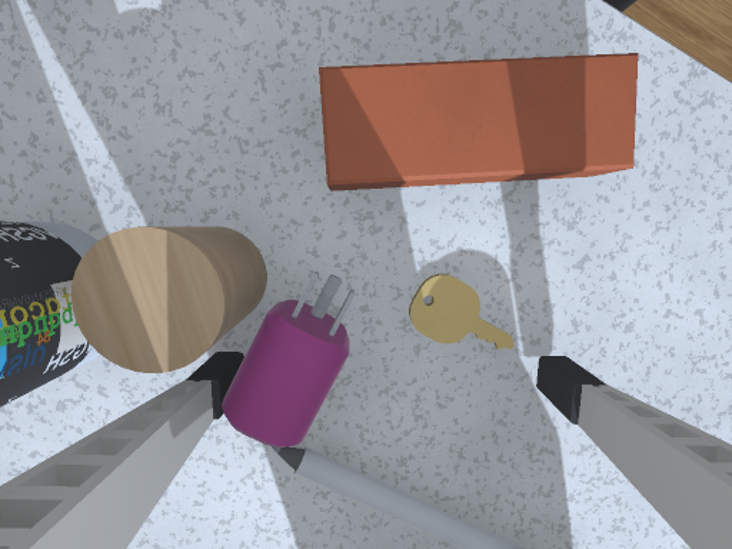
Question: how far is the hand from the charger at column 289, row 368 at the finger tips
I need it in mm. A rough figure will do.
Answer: 47 mm

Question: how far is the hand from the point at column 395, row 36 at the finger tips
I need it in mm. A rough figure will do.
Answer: 119 mm

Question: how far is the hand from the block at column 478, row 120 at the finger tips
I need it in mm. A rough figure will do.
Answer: 90 mm

